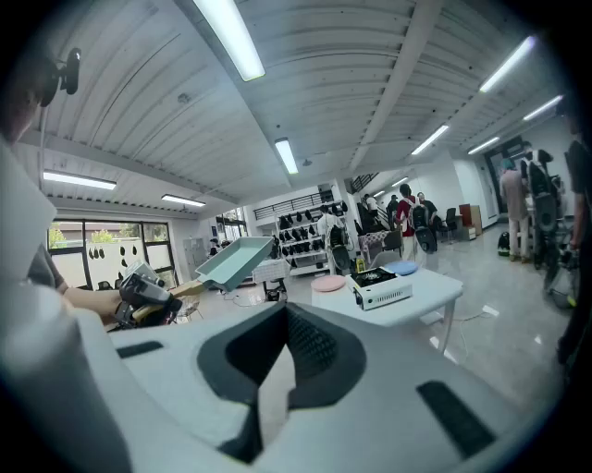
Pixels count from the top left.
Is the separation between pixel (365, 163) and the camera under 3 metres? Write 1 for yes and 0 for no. 0
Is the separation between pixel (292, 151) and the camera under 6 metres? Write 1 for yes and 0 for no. 1
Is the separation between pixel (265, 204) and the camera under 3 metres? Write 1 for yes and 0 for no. 0
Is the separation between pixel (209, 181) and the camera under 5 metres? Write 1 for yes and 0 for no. 1
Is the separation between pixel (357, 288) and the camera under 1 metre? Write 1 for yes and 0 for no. 1
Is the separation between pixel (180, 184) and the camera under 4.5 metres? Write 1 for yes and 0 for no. 1
